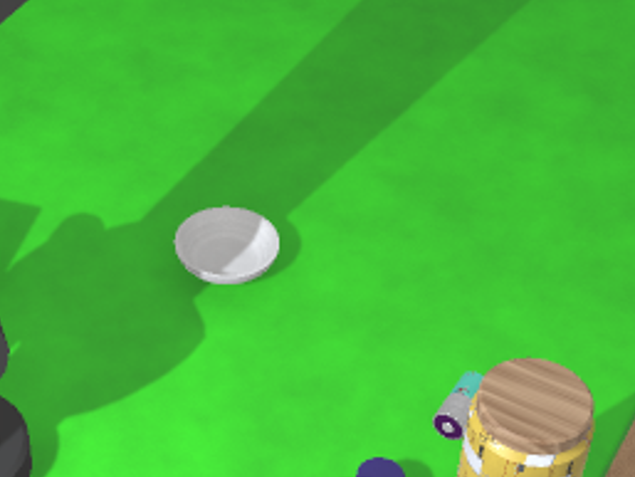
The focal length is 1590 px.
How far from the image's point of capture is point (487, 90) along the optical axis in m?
1.498

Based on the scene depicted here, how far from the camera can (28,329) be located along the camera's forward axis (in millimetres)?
1238

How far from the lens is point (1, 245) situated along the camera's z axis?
1306mm

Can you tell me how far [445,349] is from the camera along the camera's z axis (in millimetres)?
1248

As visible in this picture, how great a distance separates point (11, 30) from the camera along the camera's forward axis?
1528mm

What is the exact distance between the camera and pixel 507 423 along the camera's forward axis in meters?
1.003
